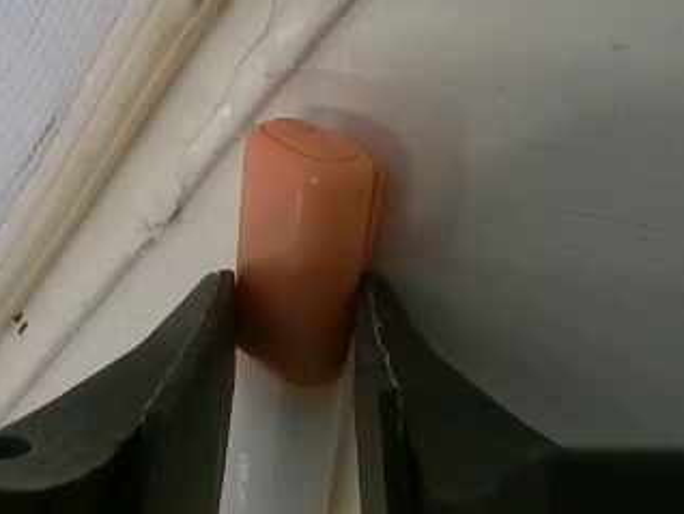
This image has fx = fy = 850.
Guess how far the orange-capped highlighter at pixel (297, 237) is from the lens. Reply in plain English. The orange-capped highlighter at pixel (297, 237) has a depth from the camera of 5.0 in.
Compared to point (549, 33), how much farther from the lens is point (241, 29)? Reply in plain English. Behind point (549, 33), at a greater camera distance, sits point (241, 29), by 1.2 in.
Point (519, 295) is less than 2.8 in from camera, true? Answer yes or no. No
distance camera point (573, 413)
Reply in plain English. Looking through the camera, point (573, 413) is about 5.0 in away.
